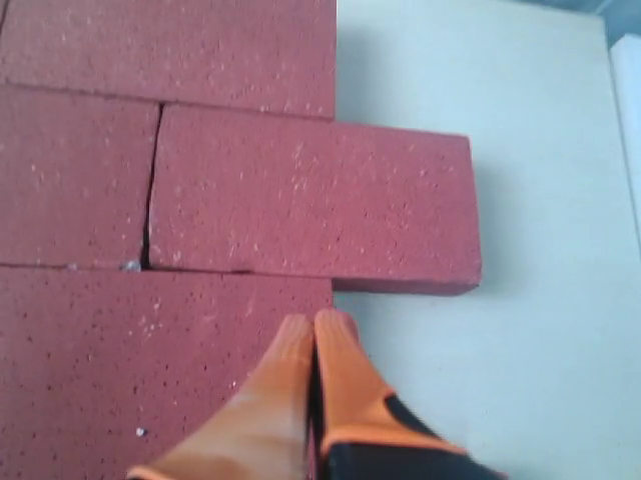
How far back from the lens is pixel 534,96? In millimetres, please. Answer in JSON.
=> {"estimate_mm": 483}
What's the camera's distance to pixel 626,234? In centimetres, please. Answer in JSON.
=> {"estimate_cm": 45.5}
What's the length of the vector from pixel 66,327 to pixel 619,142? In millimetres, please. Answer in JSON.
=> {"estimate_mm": 501}
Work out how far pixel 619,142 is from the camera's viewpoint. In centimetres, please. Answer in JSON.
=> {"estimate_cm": 48.5}
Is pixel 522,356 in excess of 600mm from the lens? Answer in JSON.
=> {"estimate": false}
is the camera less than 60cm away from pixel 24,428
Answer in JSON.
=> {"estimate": true}
